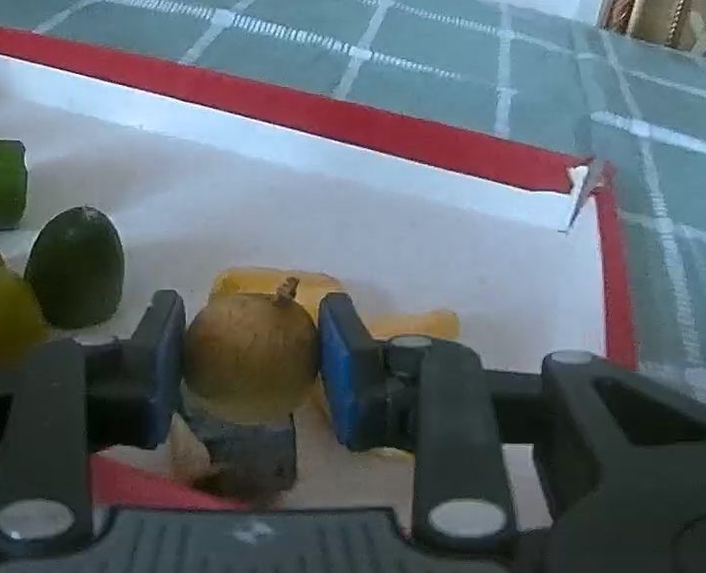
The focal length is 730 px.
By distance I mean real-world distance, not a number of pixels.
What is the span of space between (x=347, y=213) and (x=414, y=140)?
0.044m

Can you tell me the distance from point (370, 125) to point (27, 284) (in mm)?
162

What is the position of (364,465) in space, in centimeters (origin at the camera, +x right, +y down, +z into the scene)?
(0.4, 5.3, 21.4)

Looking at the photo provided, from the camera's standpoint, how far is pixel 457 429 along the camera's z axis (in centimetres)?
8.0

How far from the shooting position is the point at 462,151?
311 mm

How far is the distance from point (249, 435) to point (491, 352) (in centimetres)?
11.0

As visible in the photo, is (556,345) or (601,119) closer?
(556,345)

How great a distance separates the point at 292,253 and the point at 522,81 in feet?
0.805

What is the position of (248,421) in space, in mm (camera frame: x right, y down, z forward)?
(-19, 26, 136)

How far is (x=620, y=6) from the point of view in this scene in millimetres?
604

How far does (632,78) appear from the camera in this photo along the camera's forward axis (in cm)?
49.6

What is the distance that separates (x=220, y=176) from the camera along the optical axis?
30.6 cm

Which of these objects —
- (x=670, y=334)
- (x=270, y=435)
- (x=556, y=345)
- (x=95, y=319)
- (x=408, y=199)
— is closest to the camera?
(x=270, y=435)

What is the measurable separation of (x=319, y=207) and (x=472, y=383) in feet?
0.718

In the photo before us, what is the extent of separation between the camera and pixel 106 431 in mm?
91

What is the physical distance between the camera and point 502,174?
1.024 ft

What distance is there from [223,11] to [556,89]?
22.0cm

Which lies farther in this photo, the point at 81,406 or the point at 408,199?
the point at 408,199

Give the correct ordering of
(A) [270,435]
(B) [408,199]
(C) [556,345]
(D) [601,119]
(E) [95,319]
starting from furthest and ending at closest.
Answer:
(D) [601,119]
(B) [408,199]
(C) [556,345]
(E) [95,319]
(A) [270,435]

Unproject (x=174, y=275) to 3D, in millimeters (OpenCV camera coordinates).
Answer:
(-63, -3, 259)

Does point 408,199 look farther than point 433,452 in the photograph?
Yes

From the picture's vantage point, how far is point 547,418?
0.297ft

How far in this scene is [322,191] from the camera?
31.0 centimetres
